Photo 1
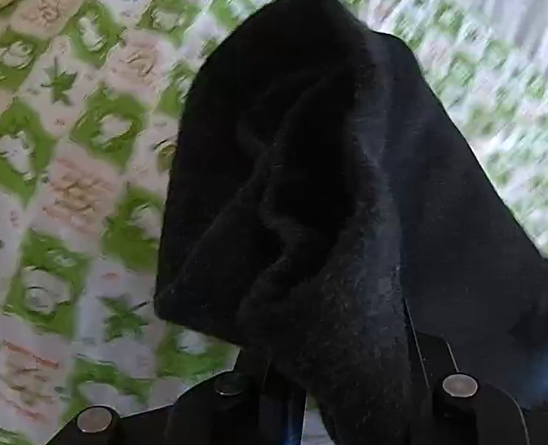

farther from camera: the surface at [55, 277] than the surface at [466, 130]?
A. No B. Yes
A
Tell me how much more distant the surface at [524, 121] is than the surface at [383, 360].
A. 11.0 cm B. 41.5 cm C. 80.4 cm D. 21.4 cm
B
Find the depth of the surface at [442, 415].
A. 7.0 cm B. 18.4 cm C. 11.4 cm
A
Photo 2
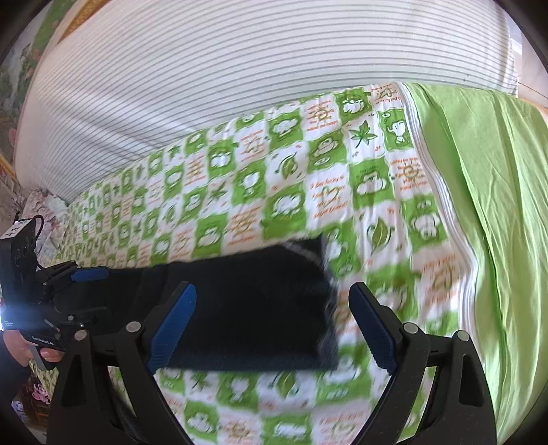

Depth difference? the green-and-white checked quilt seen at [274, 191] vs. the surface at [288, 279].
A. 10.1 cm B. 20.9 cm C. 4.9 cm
C
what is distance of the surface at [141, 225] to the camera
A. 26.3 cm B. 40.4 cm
A
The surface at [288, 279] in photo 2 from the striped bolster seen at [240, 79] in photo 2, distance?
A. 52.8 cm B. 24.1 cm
B
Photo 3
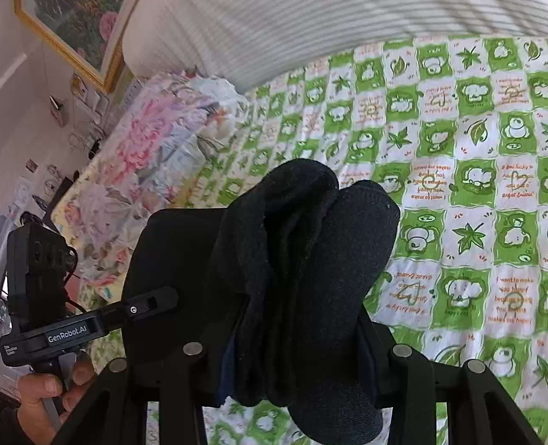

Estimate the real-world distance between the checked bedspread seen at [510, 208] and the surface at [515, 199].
0.9 cm
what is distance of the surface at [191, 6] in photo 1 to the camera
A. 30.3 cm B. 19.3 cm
A
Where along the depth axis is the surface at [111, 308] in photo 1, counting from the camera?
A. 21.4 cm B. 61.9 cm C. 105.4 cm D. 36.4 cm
A
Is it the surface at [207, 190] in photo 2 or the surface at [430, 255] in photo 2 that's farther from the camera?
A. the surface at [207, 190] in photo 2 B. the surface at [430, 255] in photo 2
A
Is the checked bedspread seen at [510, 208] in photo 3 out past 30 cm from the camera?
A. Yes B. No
B
